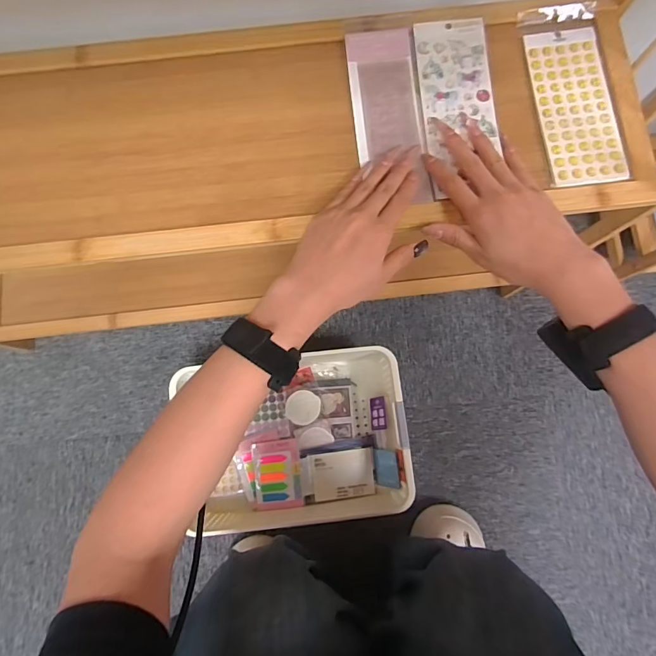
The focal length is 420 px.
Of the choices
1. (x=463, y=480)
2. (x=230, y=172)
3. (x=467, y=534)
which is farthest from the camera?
(x=463, y=480)

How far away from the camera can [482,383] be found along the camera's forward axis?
2.461 feet

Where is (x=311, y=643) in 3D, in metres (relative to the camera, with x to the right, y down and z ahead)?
(-0.012, 0.231, 0.310)

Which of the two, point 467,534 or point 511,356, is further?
point 511,356

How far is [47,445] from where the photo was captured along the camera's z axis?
2.373ft

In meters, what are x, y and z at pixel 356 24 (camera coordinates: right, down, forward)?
(0.028, -0.304, 0.425)

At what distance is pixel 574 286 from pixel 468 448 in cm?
46.9

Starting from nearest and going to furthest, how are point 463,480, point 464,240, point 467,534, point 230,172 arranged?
1. point 464,240
2. point 230,172
3. point 467,534
4. point 463,480

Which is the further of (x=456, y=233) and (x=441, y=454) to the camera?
(x=441, y=454)

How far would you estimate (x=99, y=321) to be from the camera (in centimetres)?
65.3

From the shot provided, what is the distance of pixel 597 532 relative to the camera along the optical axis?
2.310 feet

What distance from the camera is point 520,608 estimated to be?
0.304m

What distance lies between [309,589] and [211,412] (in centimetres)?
16.2

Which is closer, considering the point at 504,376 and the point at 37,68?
the point at 37,68

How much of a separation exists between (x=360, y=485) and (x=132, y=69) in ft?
2.114

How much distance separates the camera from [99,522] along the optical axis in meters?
0.272

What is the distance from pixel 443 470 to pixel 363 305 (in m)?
0.319

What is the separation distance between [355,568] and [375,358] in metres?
0.529

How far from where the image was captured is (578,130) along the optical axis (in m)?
0.411

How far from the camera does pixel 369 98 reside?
0.420 metres

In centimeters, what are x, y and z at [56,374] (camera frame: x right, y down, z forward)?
(-48.4, 8.3, 75.4)

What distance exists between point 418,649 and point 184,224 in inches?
15.66

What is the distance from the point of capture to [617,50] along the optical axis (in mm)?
421
